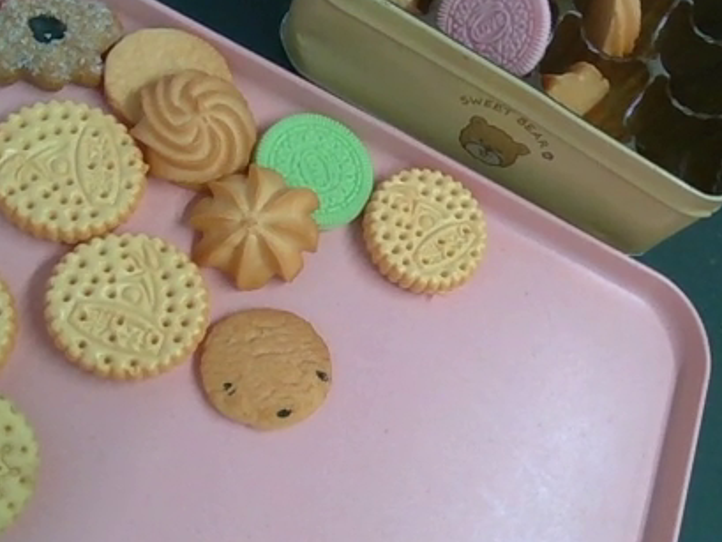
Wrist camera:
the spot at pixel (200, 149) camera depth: 26.6 cm.
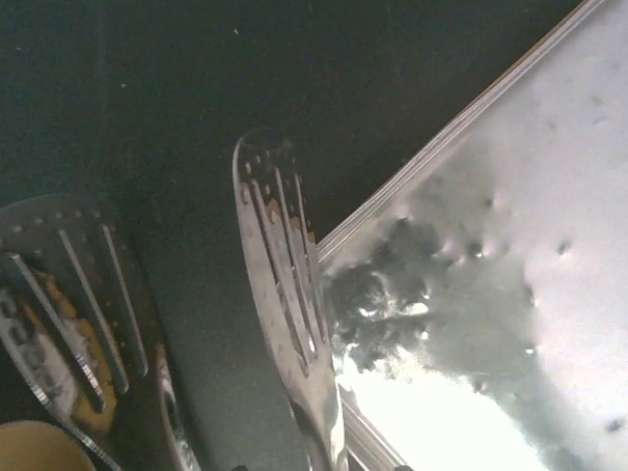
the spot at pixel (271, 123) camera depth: 13.3 cm.
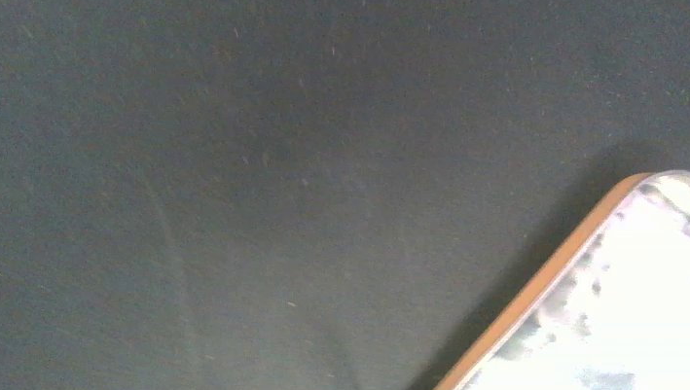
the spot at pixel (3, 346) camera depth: 15.0 cm.
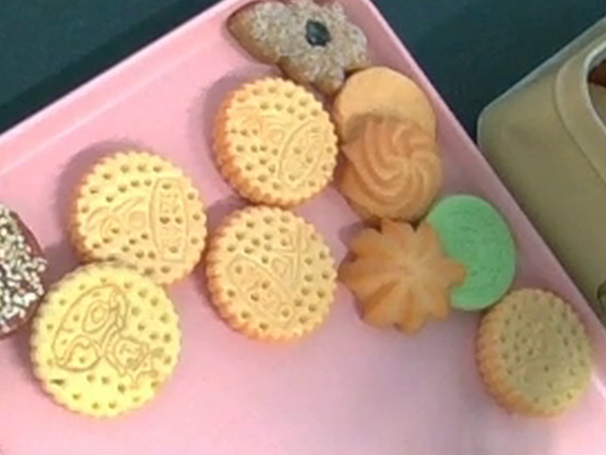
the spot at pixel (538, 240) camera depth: 39.6 cm.
